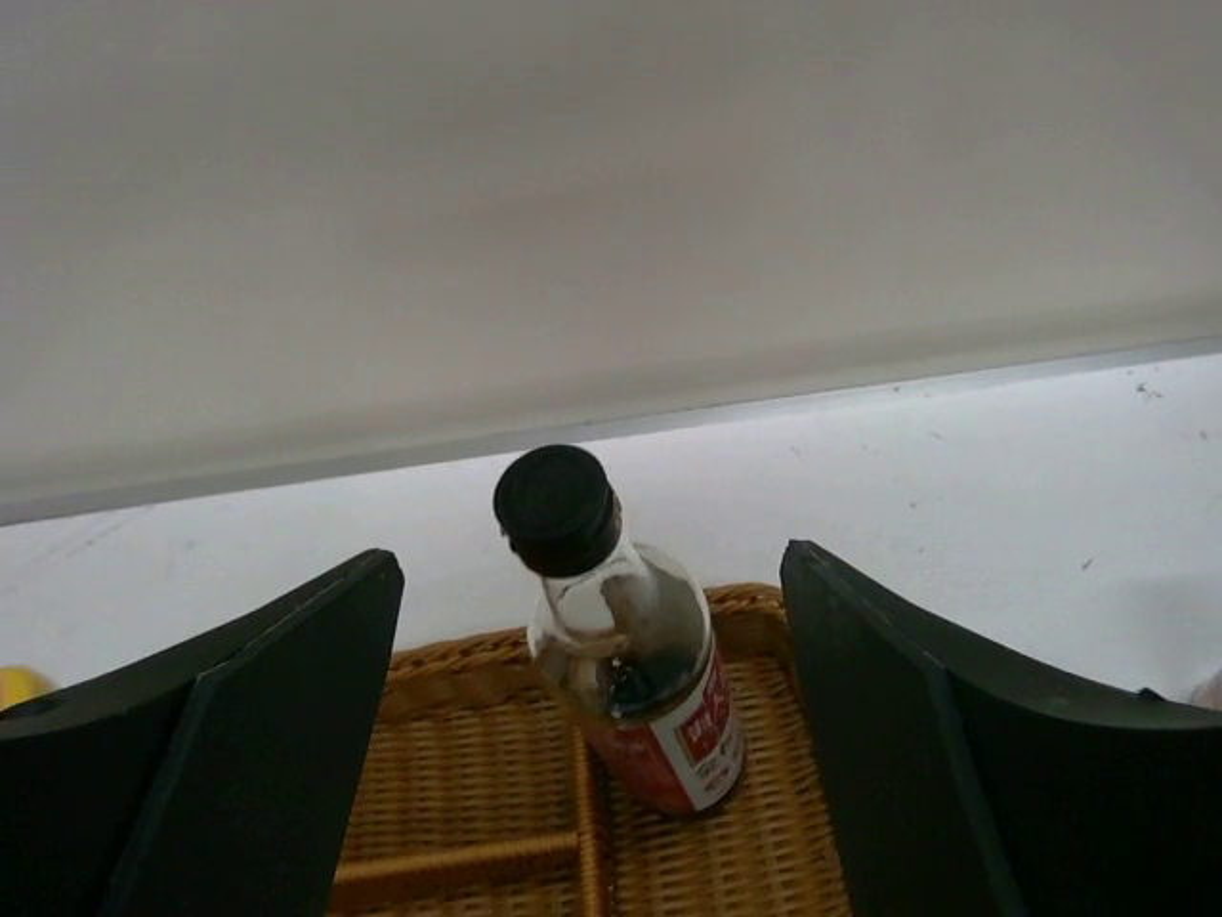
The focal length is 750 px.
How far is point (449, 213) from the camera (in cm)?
43.5
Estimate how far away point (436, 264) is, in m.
0.465
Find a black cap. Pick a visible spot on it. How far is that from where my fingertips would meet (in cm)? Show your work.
Where the fingertips would meet: pixel (589, 562), depth ≈ 14.9 cm
Black cap: pixel (554, 501), depth ≈ 19.4 cm
Ahead = object depth - fingertip depth = 19.4 - 14.9 = 4.5 cm
Right of the fingertips ≈ -1.0 cm
Down from the fingertips ≈ -1.0 cm
Distance = sqrt(ahead^2 + right^2 + down^2) = sqrt(4.5^2 + (-1.0)^2 + (-1.0)^2) = 4.7 cm
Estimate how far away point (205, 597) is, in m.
0.540
